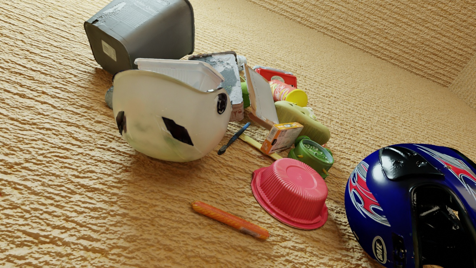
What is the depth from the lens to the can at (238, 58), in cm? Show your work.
Edge pixels: (212, 54), (241, 70)
Physical span across the view ≈ 12.3 cm
Apparent span = √((241 - 212)² + (70 - 54)²) = 33 px
Focal length ≈ 340 px
Depth = focal length · physical span / apparent span = 340 · 12.3 / 33 = 126.7 cm
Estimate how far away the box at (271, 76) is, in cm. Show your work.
Edge pixels: (252, 68), (296, 78)
Physical span across the view ≈ 17.2 cm
Apparent span = √((296 - 252)² + (78 - 68)²) = 45 px
Depth = focal length · physical span / apparent span = 340 · 17.2 / 45 = 130.0 cm
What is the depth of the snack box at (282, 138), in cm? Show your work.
Edge pixels: (261, 151), (303, 126)
Physical span across the view ≈ 12.8 cm
Apparent span = √((303 - 261)² + (151 - 126)²) = 49 px
Depth = focal length · physical span / apparent span = 340 · 12.8 / 49 = 88.8 cm
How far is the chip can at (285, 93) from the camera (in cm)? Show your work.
Edge pixels: (270, 86), (307, 101)
Physical span across the view ≈ 13.4 cm
Apparent span = √((307 - 270)² + (101 - 86)²) = 40 px
Depth = focal length · physical span / apparent span = 340 · 13.4 / 40 = 113.9 cm
